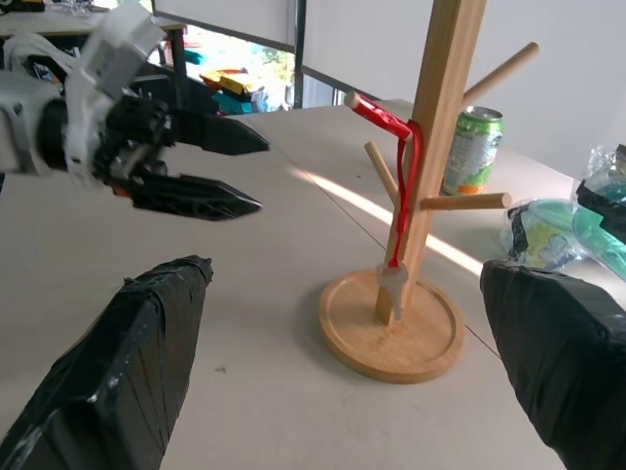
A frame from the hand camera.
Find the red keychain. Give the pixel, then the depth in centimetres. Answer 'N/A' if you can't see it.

(402, 146), 27 centimeters

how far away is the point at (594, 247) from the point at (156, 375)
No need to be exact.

41 centimeters

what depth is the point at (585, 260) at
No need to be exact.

45 centimeters

